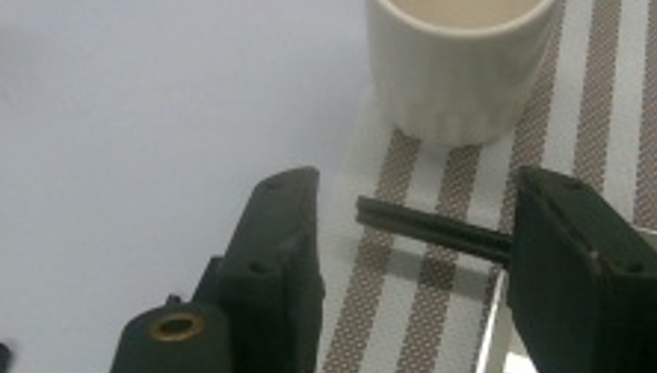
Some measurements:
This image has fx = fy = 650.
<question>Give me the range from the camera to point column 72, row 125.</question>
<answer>Approx. 26.3 centimeters.</answer>
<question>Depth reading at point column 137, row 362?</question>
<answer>Approx. 6.5 centimeters.</answer>
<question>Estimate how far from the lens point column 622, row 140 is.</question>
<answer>Approx. 23.4 centimeters.</answer>
